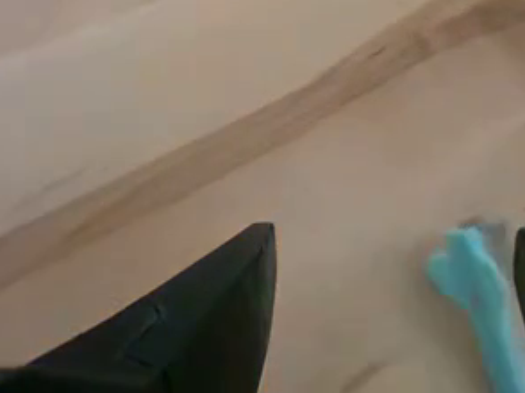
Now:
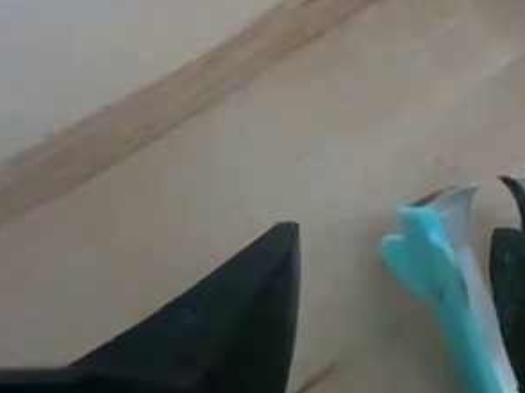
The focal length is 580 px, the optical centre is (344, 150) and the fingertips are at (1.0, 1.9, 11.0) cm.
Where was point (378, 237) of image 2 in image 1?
[426, 256]
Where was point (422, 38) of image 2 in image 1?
[464, 91]
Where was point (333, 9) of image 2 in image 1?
[392, 63]
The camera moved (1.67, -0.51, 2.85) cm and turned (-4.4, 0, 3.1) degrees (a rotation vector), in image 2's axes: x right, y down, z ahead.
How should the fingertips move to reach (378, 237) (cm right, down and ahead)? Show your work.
Same point in image 1: (426, 256)
Lens distortion: small
Without the rotation = (426, 256) rotated by (4.4, 0, -3.1) degrees = (429, 206)
Parallax in x = 429 − 378 = 51 px
Pixels from centre = 429 − 344 = 85 px
Depth = (focal length × move right − pixels from centre × move ahead) / parallax = (580 × 1.67 − 85 × 2.85) / 51 = (968.6 − 242.25) / 51 = 726.35 / 51 = 14.2 cm
Right of the camera = (x − centre x) × depth / focal length = (378 − 344) × 14.2 / 580 = 0.8 cm
Down from the camera = (y − centre y) × depth / focal length = (237 − 150) × 14.2 / 580 = 2.1 cm
From the fingertips = (right, down, depth) − fingertips = (0.8, 2.1, 14.2) − (1.0, 1.9, 11.0) = (-0.2, 0.2, 3.2) cm
If I closed now, would that point be between the fingertips? no
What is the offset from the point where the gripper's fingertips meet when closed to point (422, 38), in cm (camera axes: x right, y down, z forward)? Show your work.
Same point in image 1: (464, 91)
Lens distortion: small
Without the rotation = (464, 91) rotated by (4.4, 0, -3.1) degrees = (461, 39)
Parallax in x = 461 − 422 = 39 px
Pixels from centre = 461 − 344 = 117 px
Depth = (focal length × move right − pixels from centre × move ahead) / parallax = (580 × 1.67 − 117 × 2.85) / 39 = (968.6 − 333.45) / 39 = 635.15 / 39 = 16.3 cm
Right of the camera = (x − centre x) × depth / focal length = (422 − 344) × 16.3 / 580 = 2.2 cm
Down from the camera = (y − centre y) × depth / focal length = (38 − 150) × 16.3 / 580 = -3.1 cm
From the fingertips = (right, down, depth) − fingertips = (2.2, -3.1, 16.3) − (1.0, 1.9, 11.0) = (1.2, -5.0, 5.3) cm
If I closed now, would that point be between the fingertips? no
